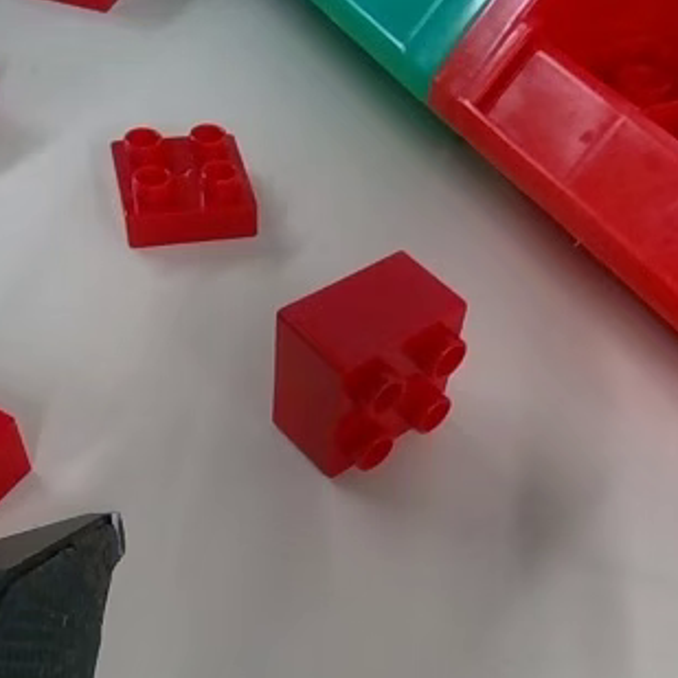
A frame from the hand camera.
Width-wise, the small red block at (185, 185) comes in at 3.2 cm.
